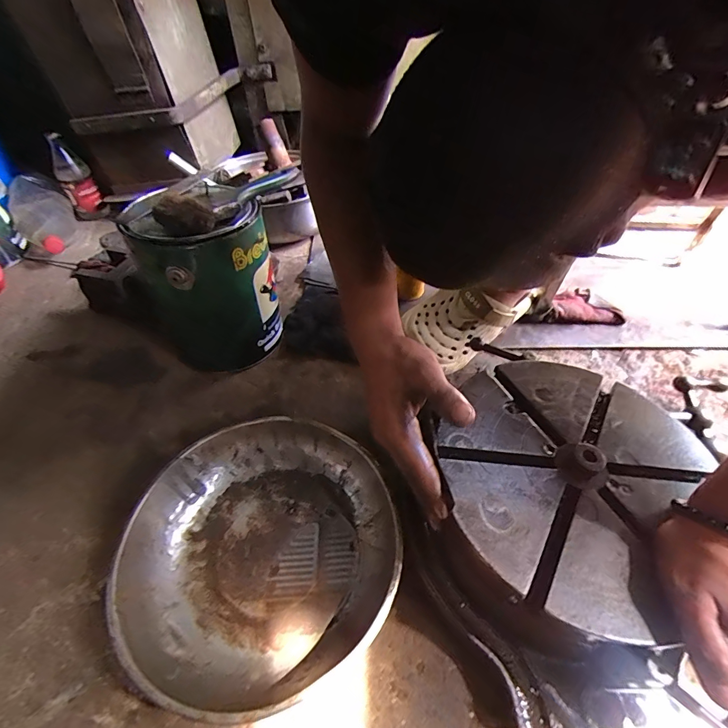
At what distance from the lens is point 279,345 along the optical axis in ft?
1.925

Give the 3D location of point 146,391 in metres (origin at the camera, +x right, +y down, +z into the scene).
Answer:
(-0.318, 0.040, 0.546)

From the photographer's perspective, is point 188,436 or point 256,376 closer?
point 188,436

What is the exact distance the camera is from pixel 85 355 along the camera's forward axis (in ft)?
1.933

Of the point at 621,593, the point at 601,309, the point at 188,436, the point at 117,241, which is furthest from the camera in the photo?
the point at 117,241

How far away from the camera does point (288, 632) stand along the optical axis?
338mm

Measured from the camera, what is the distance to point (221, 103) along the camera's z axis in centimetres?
93.0

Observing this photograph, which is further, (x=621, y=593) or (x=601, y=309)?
(x=601, y=309)

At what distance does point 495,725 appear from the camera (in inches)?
11.65

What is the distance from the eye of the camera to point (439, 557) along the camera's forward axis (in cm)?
35.0

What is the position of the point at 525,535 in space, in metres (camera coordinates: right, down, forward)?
(0.122, 0.129, 0.280)

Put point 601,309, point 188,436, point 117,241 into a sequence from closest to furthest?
point 188,436, point 601,309, point 117,241

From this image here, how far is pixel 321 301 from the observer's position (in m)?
0.633

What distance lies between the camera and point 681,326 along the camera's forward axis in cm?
63.6

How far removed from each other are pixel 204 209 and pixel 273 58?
74.9 cm

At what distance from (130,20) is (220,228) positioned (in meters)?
0.514

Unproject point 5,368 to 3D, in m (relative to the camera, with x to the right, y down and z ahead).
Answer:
(-0.586, 0.007, 0.610)

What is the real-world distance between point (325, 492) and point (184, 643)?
0.177 metres

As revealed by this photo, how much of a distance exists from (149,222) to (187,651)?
0.438 m

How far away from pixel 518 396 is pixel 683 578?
0.177 metres

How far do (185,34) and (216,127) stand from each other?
17.0 cm

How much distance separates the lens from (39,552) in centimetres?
39.7

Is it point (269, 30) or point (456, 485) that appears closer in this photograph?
point (456, 485)
